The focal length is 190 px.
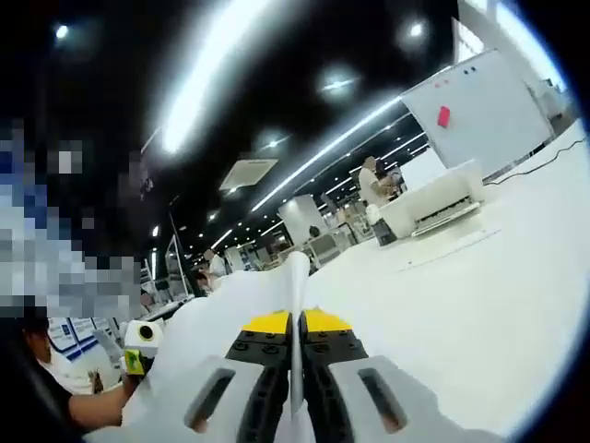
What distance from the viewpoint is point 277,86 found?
2152 mm

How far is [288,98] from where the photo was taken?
97.07 inches

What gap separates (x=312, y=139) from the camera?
386.8 centimetres

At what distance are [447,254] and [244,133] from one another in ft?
10.303

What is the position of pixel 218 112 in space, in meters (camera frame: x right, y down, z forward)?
(-1.037, -1.502, 2.128)

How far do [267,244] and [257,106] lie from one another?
365.5cm

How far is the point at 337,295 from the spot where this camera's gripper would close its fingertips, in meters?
0.372

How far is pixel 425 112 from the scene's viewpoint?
27.96 inches

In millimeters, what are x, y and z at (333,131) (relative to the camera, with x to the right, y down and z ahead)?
(826, -2042, 3859)

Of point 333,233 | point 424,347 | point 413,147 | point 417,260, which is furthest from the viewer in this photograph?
point 413,147

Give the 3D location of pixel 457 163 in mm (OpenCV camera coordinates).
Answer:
(806, -302, 677)

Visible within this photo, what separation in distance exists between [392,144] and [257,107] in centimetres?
484.2

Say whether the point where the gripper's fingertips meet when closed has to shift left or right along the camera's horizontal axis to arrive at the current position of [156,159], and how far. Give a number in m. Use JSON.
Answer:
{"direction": "left", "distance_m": 0.615}

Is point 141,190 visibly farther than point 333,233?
No

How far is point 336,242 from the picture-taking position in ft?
10.538

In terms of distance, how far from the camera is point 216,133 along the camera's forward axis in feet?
8.136

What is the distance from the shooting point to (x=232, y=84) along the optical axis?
1.814 metres

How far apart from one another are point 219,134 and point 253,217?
10.177 ft

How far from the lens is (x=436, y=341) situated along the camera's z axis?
5.46 inches

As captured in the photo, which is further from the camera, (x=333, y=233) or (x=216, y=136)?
(x=333, y=233)

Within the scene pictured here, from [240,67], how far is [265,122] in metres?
1.177

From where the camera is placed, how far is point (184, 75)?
1.321 metres

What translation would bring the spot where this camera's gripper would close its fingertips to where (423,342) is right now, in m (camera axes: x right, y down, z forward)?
(0.133, 0.078, 0.024)

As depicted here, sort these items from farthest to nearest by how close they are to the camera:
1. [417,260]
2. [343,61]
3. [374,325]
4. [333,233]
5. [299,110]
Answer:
[333,233]
[299,110]
[343,61]
[417,260]
[374,325]

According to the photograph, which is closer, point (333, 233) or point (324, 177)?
point (333, 233)

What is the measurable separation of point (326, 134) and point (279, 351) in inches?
171.83

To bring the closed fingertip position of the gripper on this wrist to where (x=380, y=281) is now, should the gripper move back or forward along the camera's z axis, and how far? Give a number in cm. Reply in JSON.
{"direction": "forward", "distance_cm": 28.7}
